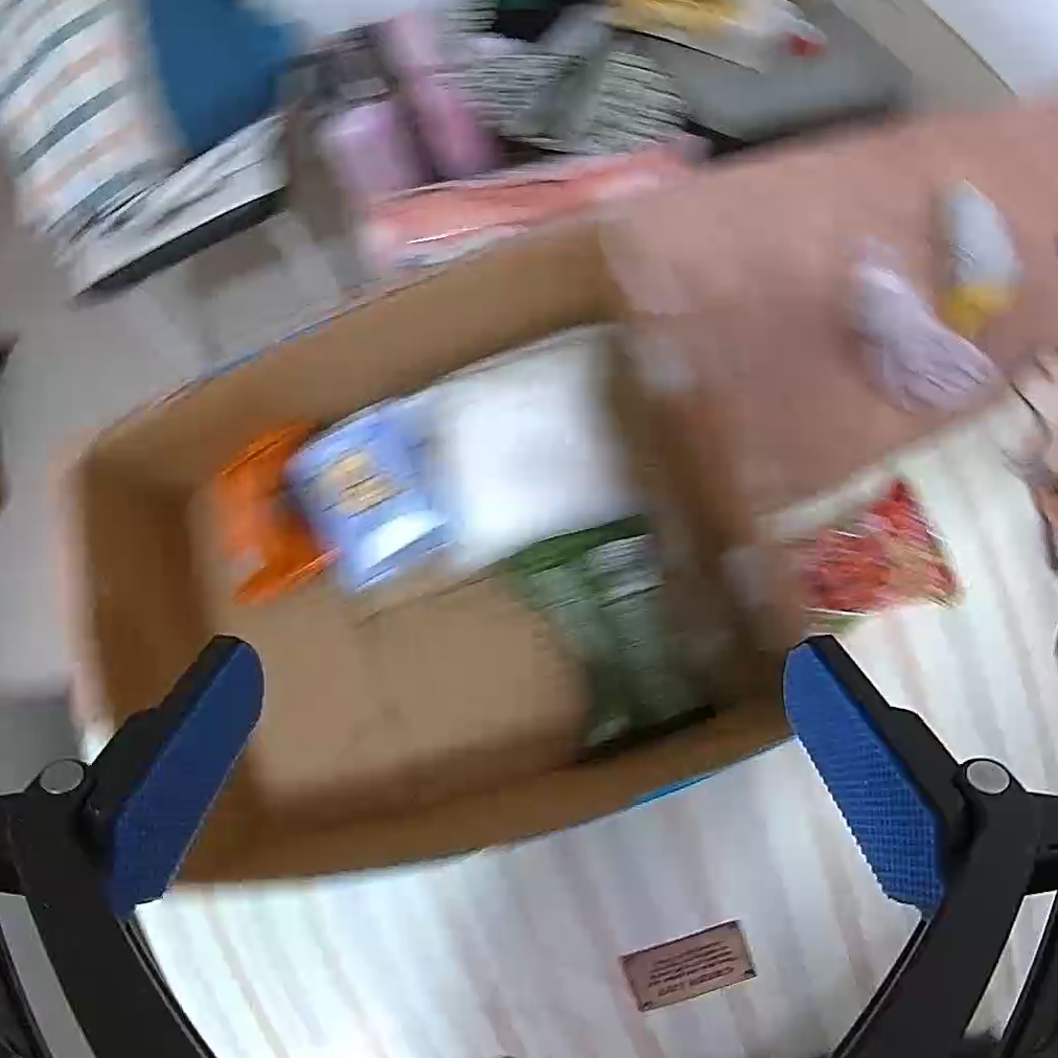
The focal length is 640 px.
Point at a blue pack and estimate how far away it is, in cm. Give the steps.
Position in the image: (370, 496)
Opposite edges: (346, 419), (404, 572)
Apparent span = √((404 - 346)² + (572 - 419)²) = 164 px
Physical span ≈ 10.0 cm
Depth = focal length × physical span / apparent span = 640 × 10.0 / 164 = 39.0 cm
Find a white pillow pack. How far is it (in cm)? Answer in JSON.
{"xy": [527, 443], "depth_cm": 33.6}
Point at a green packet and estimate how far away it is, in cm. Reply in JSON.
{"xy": [621, 621], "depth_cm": 31.1}
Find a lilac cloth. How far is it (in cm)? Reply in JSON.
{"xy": [914, 339], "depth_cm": 35.1}
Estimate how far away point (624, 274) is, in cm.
31.1
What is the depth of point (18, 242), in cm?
167.1
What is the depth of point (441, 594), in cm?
38.2
